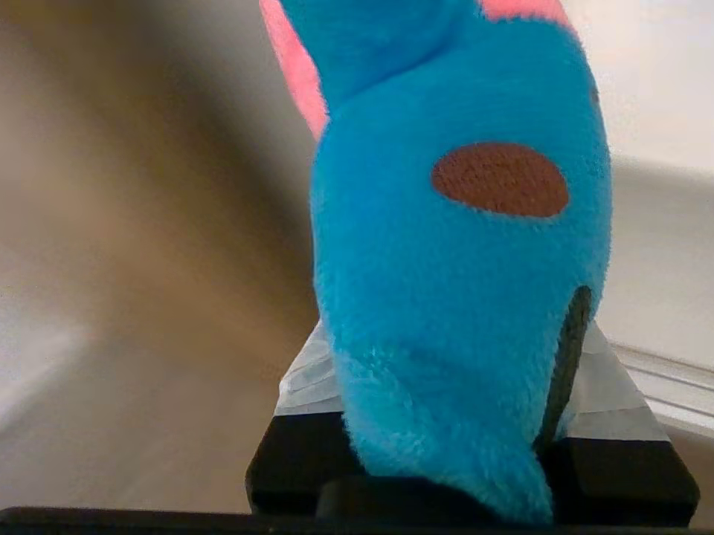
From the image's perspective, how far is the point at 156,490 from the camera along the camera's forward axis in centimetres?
88.1

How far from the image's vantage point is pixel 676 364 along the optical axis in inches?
27.92

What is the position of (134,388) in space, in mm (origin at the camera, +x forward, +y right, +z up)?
(977, -428, -236)

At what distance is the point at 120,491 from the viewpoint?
896 millimetres

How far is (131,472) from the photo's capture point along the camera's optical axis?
905 millimetres

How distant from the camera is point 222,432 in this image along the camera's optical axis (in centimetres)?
89.7

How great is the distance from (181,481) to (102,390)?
10.11 inches

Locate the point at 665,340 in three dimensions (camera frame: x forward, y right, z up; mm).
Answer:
(723, 490, -116)

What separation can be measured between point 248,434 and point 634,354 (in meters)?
0.67

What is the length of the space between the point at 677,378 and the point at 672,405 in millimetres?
42

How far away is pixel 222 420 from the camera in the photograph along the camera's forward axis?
2.974ft

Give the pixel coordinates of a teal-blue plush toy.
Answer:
[447,282]

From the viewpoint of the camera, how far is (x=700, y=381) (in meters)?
0.69

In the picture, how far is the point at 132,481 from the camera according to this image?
898 millimetres

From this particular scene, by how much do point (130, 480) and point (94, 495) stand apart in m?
0.07
